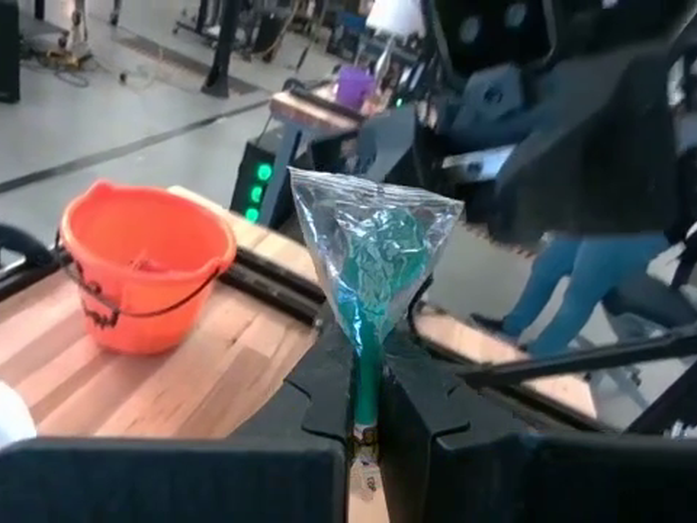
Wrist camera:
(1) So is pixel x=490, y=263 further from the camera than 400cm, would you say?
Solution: no
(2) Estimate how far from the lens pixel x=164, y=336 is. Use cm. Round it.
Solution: 47cm
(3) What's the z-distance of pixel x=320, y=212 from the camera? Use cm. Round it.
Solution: 10cm
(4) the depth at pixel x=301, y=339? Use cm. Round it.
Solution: 61cm
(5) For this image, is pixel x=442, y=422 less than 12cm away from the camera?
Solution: yes
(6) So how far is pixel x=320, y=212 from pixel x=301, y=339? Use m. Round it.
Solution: 0.52m
